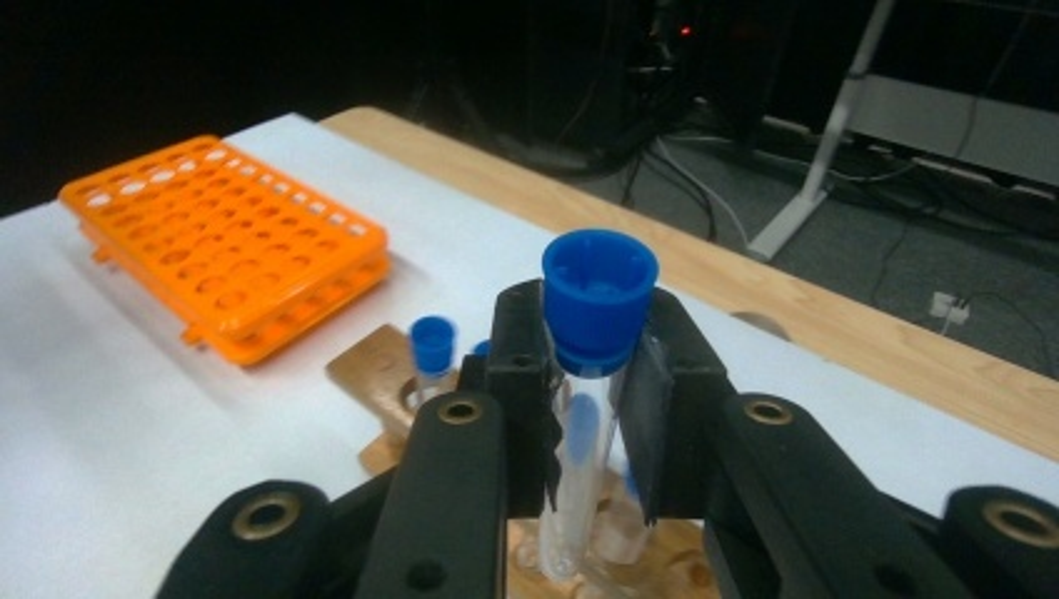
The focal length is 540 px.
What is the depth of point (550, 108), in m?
1.630
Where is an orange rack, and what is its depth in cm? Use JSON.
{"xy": [248, 250], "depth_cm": 35.3}
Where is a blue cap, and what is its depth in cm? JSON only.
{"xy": [600, 268], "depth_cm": 7.2}
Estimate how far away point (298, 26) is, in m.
1.278
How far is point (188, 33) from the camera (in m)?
1.056
